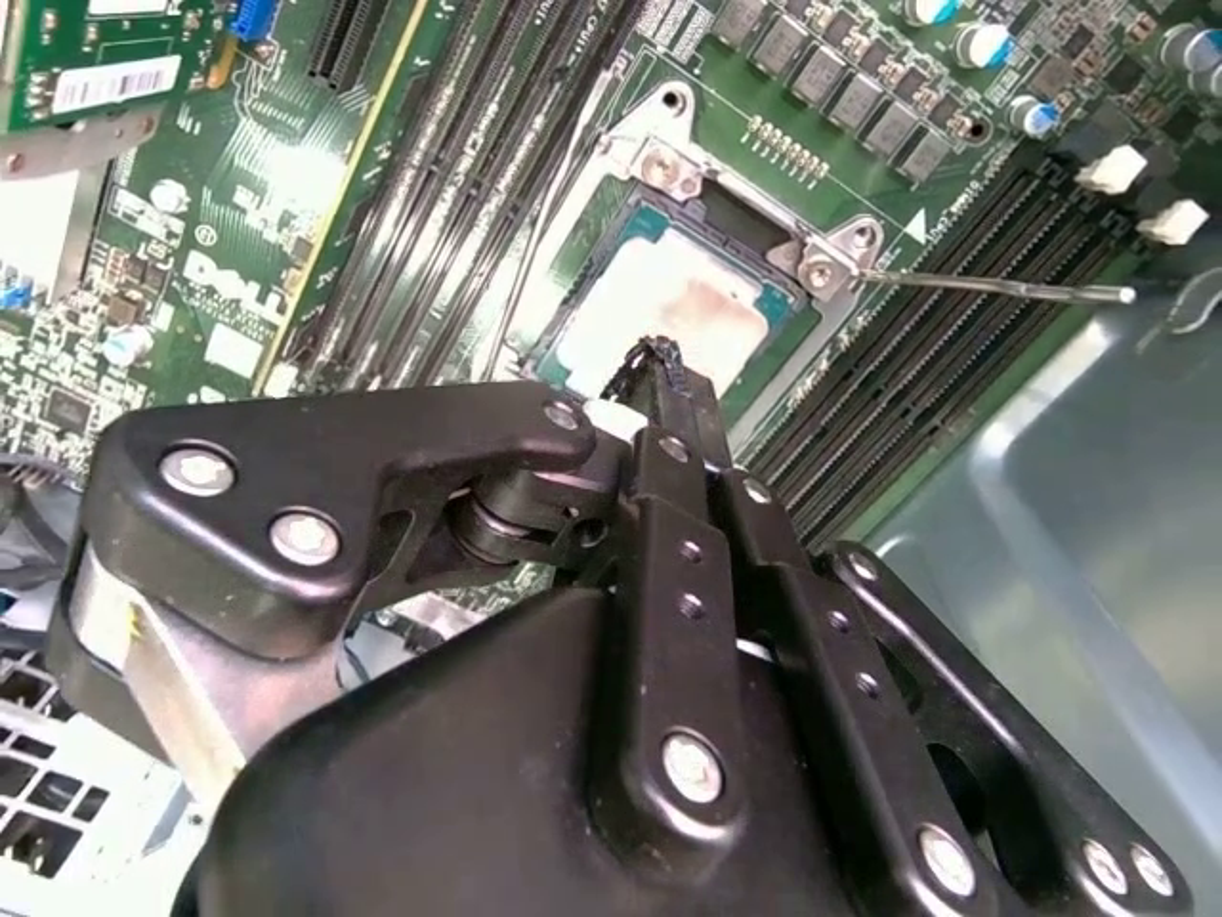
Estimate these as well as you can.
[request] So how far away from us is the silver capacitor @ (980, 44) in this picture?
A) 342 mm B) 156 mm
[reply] B)
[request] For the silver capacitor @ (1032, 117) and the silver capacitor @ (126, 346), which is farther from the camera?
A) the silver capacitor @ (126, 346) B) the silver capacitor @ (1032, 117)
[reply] A)
